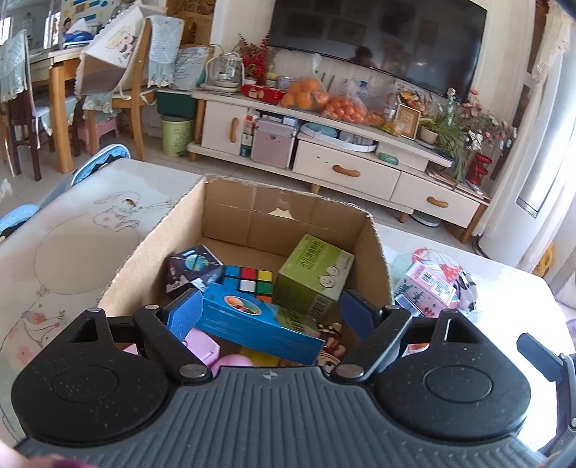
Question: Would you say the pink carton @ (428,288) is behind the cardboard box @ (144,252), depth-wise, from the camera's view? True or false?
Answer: True.

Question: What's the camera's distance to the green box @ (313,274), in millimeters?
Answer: 276 millimeters.

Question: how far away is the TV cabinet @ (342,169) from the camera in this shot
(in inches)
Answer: 47.8 inches.

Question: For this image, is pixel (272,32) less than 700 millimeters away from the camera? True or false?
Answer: False.

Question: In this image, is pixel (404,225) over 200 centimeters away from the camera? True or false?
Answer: False.

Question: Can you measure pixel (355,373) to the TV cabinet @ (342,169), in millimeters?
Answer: 1232 millimeters.

